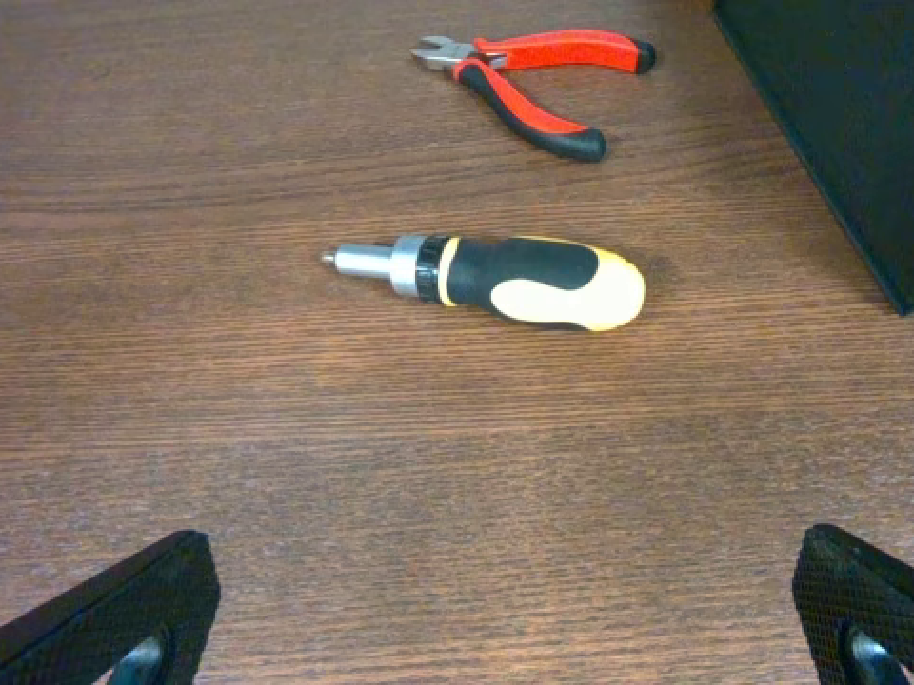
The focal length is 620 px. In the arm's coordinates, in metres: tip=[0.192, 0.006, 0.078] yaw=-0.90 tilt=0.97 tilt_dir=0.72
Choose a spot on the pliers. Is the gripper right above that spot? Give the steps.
Pliers: at (556, 48)
Spot straight below the gripper: (528, 622)
Offset right in the image ≈ 0.016 m
Offset up in the image ≈ 0.237 m
Image right, in the arm's axes = (cos(yaw), sin(yaw)) = (cos(-0.90), sin(-0.90)) = (0.622, -0.783)
Image up, in the arm's axes = (-sin(yaw), cos(yaw)) = (0.783, 0.622)
Move = offset right * image right + offset up * image up = 0.016 * (0.622, -0.783) + 0.237 * (0.783, 0.622) = (0.196, 0.135) m
New position = tip + move = (0.192, 0.006) + (0.196, 0.135) = (0.388, 0.141) m
Distance to move = sqrt(0.196^2 + 0.135^2) = 0.238 m
Lined up (within 0.02 m)? 0.238 >= 0.02, so no
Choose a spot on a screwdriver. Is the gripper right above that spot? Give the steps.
Screwdriver: at (549, 282)
Spot straight below the gripper: (528, 622)
Offset right in the image ≈ 0.009 m
Offset up in the image ≈ 0.096 m
Image right, in the arm's axes = (cos(yaw), sin(yaw)) = (cos(-0.90), sin(-0.90)) = (0.622, -0.783)
Image up, in the arm's axes = (-sin(yaw), cos(yaw)) = (0.783, 0.622)
Move = offset right * image right + offset up * image up = 0.009 * (0.622, -0.783) + 0.096 * (0.783, 0.622) = (0.081, 0.053) m
New position = tip + move = (0.192, 0.006) + (0.081, 0.053) = (0.273, 0.059) m
Distance to move = sqrt(0.081^2 + 0.053^2) = 0.097 m
Lined up (within 0.02 m)? 0.097 >= 0.02, so no
